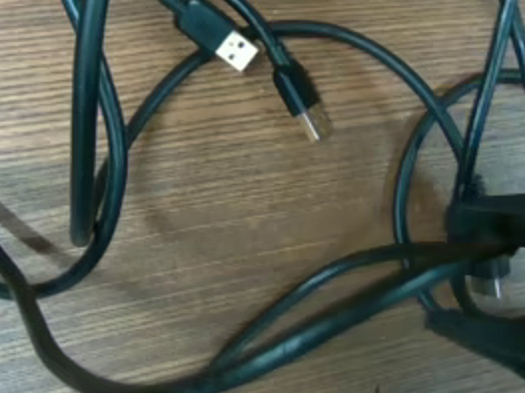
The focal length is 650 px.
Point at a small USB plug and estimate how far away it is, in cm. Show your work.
Location: (206, 24)
Edge pixels: (184, 7), (249, 63)
Span in pixels = sqrt((249 - 184)^2 + (63 - 7)^2) = 86 px
Real span ≈ 3.1 cm
Depth = focal length * real span / span in pixels = 650 * 3.1 / 86 = 23.4 cm
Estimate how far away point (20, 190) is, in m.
0.24
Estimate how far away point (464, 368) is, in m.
0.28
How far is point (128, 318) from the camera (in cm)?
24.5
